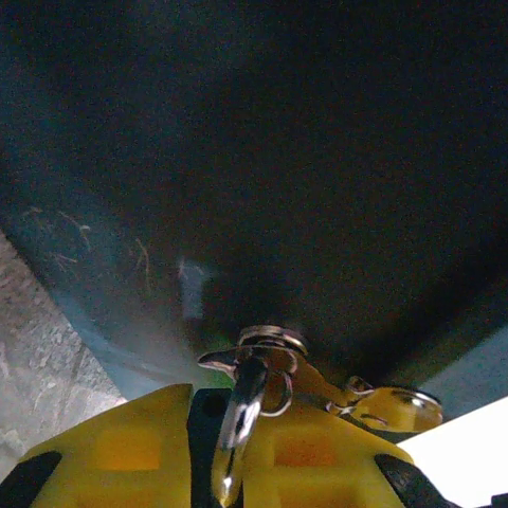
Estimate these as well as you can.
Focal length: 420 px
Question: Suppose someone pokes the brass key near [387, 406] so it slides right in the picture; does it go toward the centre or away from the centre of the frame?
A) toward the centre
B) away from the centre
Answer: B)

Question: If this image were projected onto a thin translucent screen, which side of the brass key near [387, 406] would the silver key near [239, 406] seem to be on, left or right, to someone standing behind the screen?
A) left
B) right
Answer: B)

